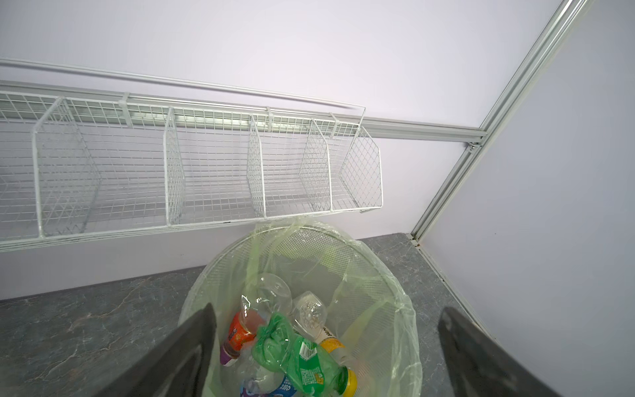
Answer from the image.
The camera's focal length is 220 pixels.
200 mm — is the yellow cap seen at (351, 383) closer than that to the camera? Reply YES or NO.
NO
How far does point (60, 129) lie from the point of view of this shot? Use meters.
0.305 m
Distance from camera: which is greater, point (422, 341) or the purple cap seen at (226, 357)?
point (422, 341)
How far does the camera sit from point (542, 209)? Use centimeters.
54.8 cm
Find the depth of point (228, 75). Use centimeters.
34.7 cm
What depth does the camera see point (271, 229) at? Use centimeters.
33.3 cm
